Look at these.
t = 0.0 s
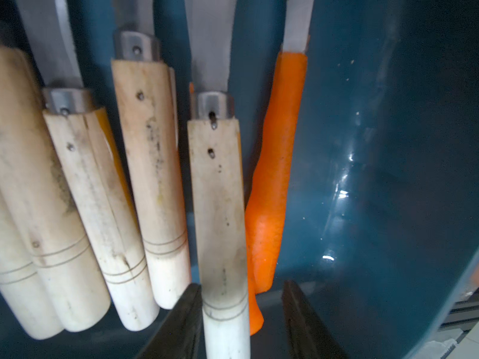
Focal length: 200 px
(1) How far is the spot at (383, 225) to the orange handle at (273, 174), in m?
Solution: 0.079 metres.
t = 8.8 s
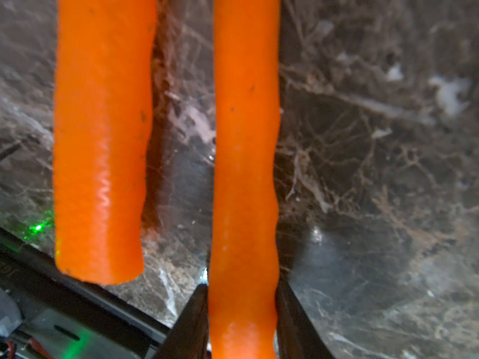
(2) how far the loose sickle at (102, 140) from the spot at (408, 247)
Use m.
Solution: 0.111 metres.
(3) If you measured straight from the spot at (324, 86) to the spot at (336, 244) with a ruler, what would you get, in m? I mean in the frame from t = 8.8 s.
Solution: 0.057 metres.
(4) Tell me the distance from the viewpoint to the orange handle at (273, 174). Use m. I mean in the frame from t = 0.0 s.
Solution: 0.109 metres.
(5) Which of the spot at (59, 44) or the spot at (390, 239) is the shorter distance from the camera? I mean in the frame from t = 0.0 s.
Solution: The spot at (59, 44).
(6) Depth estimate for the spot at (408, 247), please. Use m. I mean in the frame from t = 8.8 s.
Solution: 0.077 metres.
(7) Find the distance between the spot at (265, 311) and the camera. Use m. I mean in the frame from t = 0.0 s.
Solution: 0.158 metres.
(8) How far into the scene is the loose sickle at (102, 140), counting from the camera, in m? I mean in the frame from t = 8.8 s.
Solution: 0.056 metres.
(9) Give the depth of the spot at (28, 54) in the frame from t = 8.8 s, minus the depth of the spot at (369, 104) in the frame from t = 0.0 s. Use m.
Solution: -0.048 metres.
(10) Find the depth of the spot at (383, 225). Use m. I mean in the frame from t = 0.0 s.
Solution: 0.125 metres.
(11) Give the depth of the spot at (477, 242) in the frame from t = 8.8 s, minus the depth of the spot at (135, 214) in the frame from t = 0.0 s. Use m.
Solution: -0.035 metres.
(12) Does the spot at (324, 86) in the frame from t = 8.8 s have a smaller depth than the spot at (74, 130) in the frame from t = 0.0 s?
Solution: Yes.
